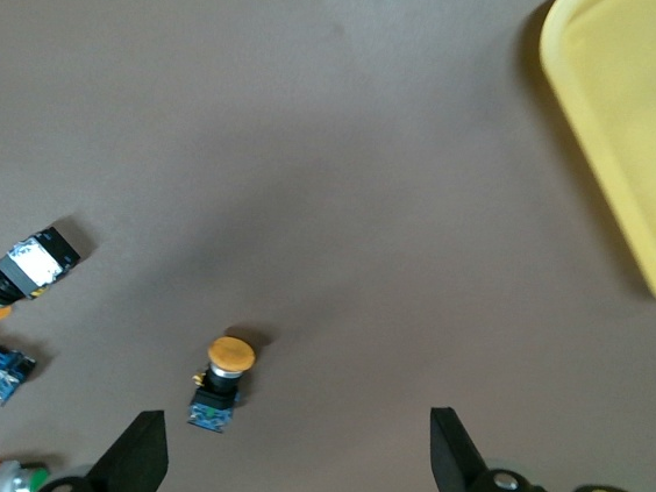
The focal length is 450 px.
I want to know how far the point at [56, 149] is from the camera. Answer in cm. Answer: 33.5 cm
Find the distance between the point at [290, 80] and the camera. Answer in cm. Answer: 32.0 cm
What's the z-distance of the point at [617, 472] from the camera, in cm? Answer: 44.6 cm
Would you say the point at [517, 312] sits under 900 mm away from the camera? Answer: yes
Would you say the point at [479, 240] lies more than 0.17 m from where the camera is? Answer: yes
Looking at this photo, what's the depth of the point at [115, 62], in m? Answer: 0.315 m
